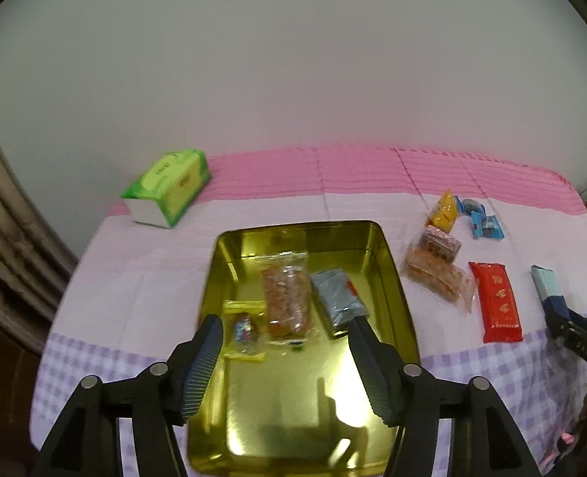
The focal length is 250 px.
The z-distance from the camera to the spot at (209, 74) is 359 mm.
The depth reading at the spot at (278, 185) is 398 mm.
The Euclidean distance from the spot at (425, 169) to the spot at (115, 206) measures 603 mm.
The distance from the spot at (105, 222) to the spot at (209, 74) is 336 mm.
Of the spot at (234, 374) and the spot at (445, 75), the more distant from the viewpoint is the spot at (445, 75).
